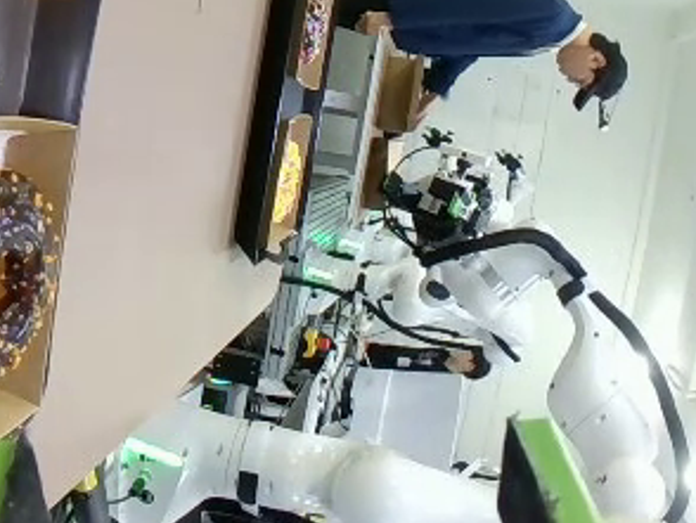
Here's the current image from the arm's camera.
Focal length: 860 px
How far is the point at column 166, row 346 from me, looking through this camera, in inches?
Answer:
28.5 inches.
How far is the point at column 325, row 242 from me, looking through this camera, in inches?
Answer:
110.0 inches.
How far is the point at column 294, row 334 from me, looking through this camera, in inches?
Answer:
103.3 inches.
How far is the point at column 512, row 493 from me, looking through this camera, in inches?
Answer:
5.1 inches.
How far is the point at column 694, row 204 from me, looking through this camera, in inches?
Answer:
169.0 inches.
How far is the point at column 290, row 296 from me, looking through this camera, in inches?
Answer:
101.8 inches.
